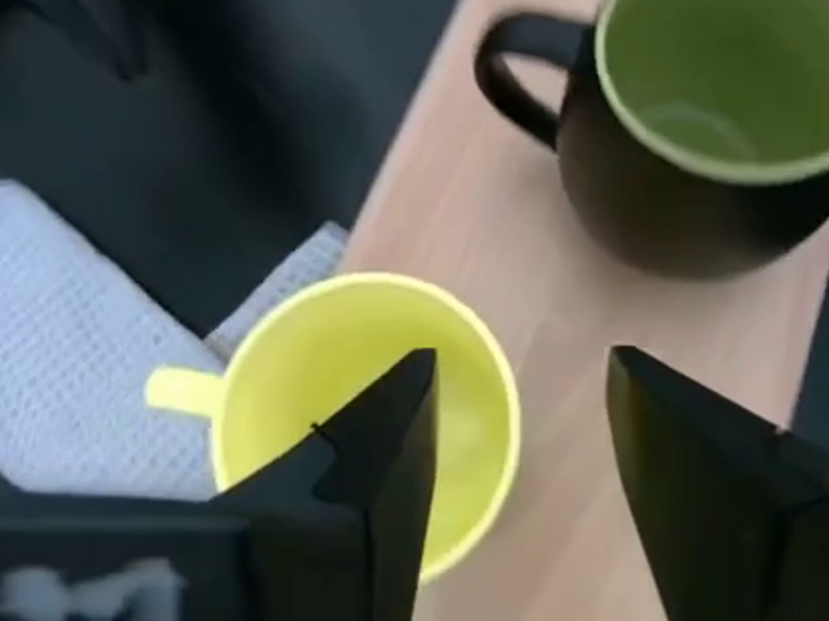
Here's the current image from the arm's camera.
> Splitting the photo down the middle, which half would be wrong to throw away if the part of the cloth at x=37, y=370 is needed, right or left?
[A] left [B] right
[A] left
> Which direction in the camera image, right or left, would you advise sending the gripper so it ends up farther from the yellow mug at x=298, y=372?
[A] right [B] left
[A] right
> To push the cloth at x=37, y=370 off the nearer of the photo's left and right edges, which side of it do I poke, left or right?
[A] right [B] left
[A] right
